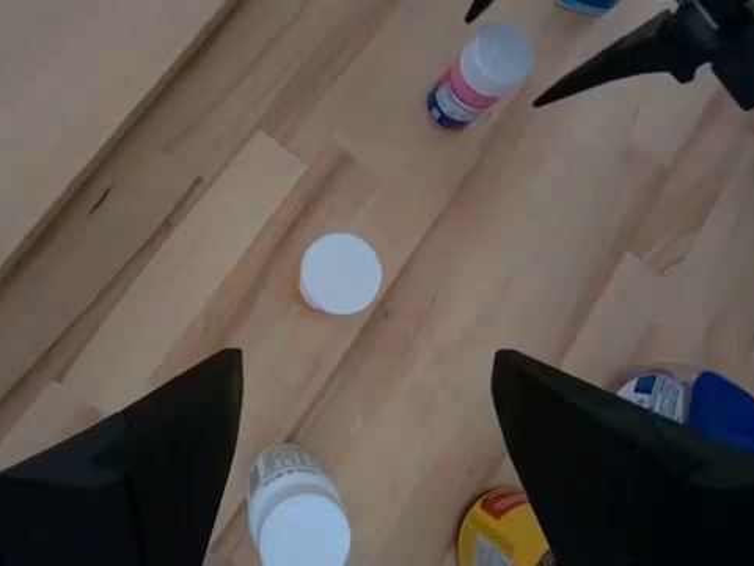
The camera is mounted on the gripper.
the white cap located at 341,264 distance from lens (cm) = 27.8
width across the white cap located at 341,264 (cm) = 4.4
